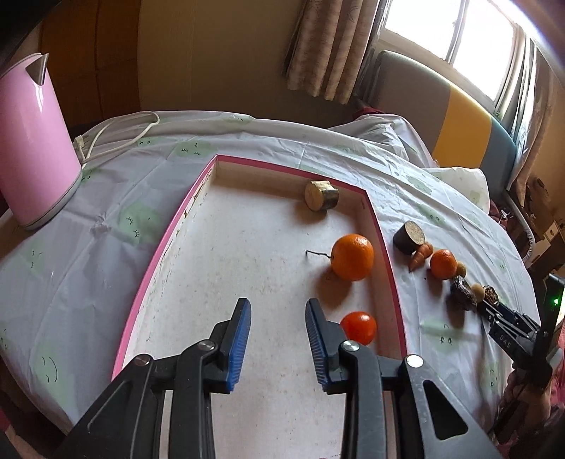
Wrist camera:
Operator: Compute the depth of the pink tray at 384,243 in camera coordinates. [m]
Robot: About 0.189m
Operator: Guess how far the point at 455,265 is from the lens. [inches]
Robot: About 7.7in
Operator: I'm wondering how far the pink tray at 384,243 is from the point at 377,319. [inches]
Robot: About 2.8in
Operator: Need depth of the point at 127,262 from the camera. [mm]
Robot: About 159mm
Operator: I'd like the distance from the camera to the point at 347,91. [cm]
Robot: About 77.3cm
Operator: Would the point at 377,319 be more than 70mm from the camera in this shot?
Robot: Yep
